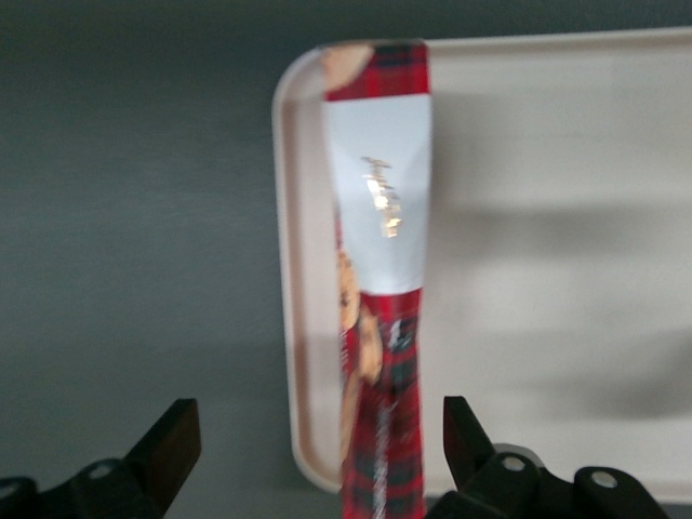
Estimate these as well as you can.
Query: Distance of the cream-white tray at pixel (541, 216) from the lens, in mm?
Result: 236 millimetres.
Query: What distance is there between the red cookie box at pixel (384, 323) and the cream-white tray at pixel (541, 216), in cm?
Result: 13.0 centimetres.
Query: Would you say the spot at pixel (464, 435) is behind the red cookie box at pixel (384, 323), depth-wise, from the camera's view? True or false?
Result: False.
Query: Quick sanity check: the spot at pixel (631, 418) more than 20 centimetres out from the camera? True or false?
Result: True.
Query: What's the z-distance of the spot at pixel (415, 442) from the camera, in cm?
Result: 17.7 centimetres.
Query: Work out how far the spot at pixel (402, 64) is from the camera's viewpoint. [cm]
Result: 14.4 centimetres.
